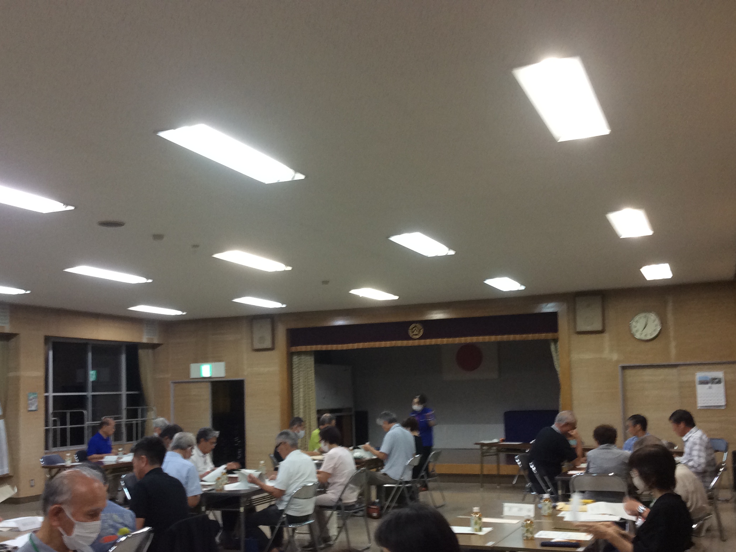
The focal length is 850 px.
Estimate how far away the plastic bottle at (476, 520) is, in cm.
473.9
